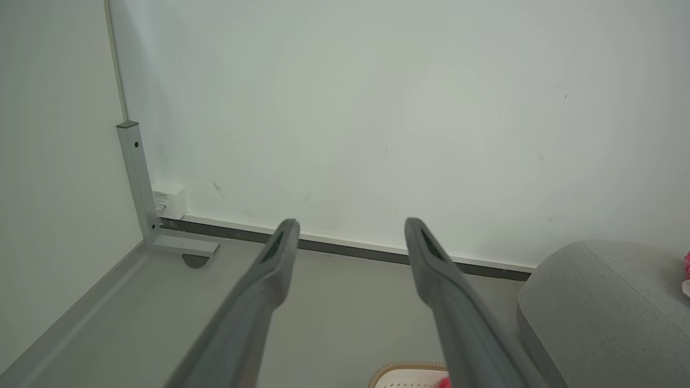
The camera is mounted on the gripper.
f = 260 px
Question: Figure out the depth difference between pixel [288, 177] and the closer seat located at [604, 307]
Answer in centimeters. Roughly is fine. Reply in plain English.
Answer: Pixel [288, 177] is farther from the camera than the seat located at [604, 307] by 29 centimetres.

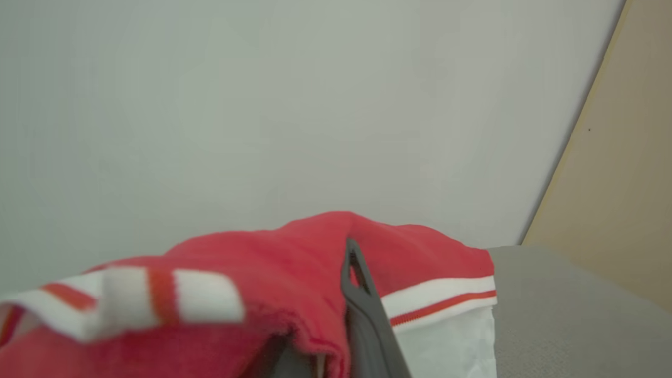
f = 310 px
Question: Figure out the depth difference between pixel [455, 145] and the closer pixel [165, 56]
Answer in centimeters. Roughly is fine. Reply in plain English.
Answer: Pixel [455, 145] is farther from the camera than pixel [165, 56] by 32 centimetres.

